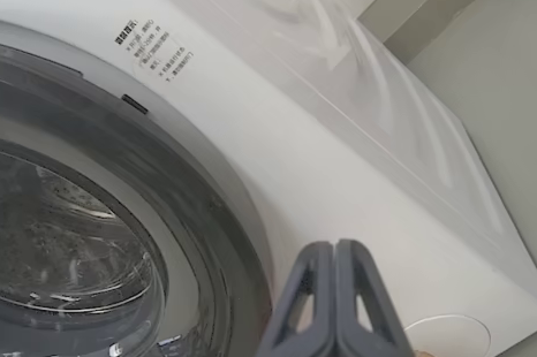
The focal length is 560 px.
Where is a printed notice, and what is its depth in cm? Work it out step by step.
Position in the image: (145, 38)
Endpoints: (125, 23), (181, 71)
Apparent size = sqrt((181 - 125)^2 + (71 - 23)^2) = 74 px
True size: about 4.6 cm
Depth = focal length * true size / apparent size = 560 * 4.6 / 74 = 34.8 cm
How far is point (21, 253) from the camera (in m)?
0.56
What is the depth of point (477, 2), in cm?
111.5
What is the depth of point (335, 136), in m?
0.41
